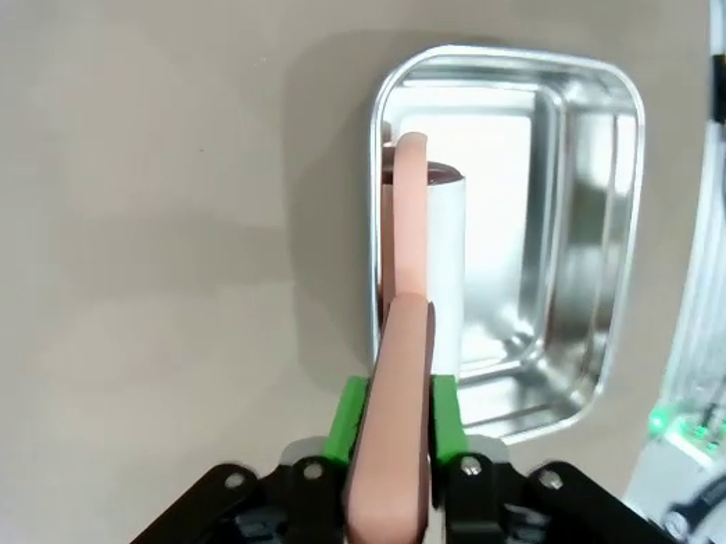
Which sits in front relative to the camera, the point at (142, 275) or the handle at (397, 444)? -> the handle at (397, 444)
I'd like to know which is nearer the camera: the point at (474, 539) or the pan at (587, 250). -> the point at (474, 539)
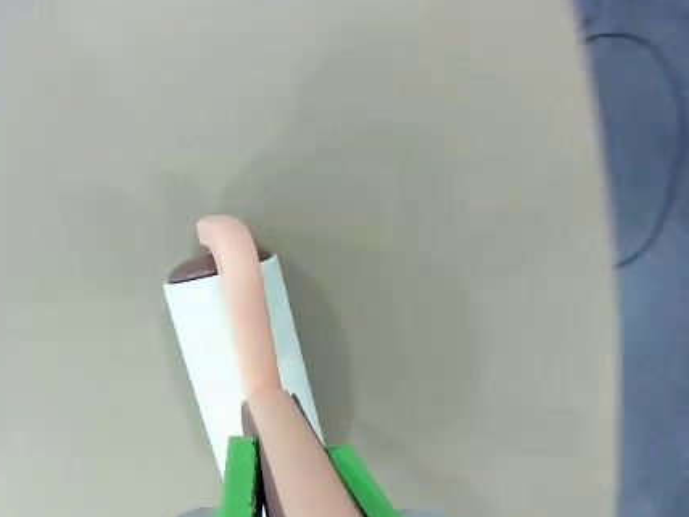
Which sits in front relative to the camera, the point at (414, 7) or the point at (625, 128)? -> the point at (414, 7)
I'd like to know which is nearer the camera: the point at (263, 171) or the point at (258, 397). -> the point at (258, 397)
